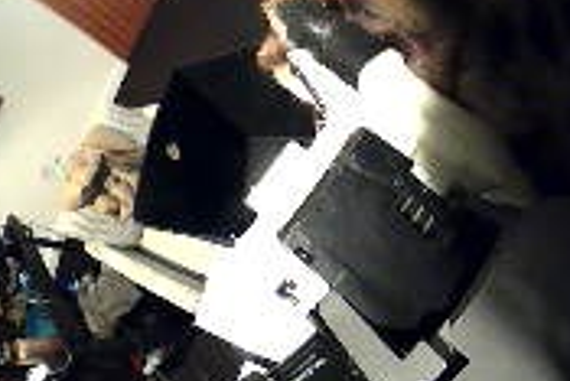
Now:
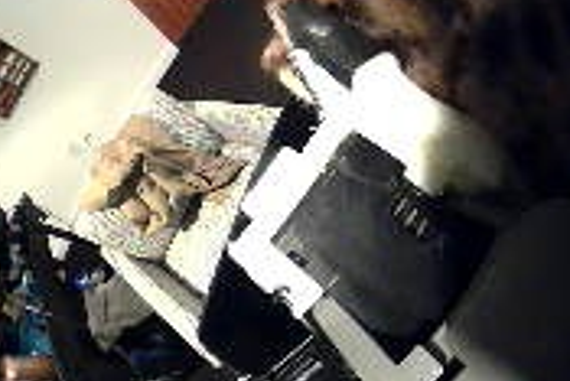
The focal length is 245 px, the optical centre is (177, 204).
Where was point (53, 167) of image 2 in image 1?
[30, 193]
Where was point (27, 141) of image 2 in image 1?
[3, 168]
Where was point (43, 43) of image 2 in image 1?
[4, 79]
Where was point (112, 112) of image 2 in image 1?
[74, 133]
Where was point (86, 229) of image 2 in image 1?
[68, 228]
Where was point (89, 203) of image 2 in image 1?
[66, 200]
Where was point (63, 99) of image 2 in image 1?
[29, 127]
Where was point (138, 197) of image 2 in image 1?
[107, 191]
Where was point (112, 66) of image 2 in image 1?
[69, 90]
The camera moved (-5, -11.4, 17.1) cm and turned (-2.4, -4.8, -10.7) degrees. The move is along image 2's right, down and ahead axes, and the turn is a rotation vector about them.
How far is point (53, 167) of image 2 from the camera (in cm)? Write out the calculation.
In image 1: (30, 193)
Lens distortion: too large to triangulate
Depth: about 206.1 cm
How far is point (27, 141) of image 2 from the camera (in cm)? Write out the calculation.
In image 1: (3, 168)
Lens distortion: too large to triangulate
Depth: about 183.4 cm
